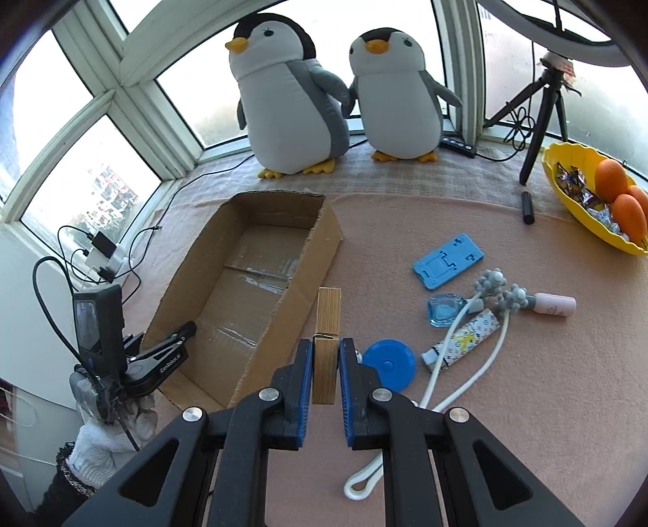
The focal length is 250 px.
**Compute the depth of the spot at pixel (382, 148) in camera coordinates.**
34.3 centimetres.

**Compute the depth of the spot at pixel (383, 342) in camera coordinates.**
21.9 centimetres.

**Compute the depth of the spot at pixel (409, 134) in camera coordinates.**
30.2 centimetres.

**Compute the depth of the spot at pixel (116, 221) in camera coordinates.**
48.6 centimetres.

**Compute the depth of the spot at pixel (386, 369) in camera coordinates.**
20.6 centimetres.

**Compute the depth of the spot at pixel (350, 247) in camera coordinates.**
29.8 centimetres.

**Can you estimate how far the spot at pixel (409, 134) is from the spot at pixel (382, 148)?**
5.3 centimetres.

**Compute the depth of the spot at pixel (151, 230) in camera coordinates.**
51.4 centimetres.

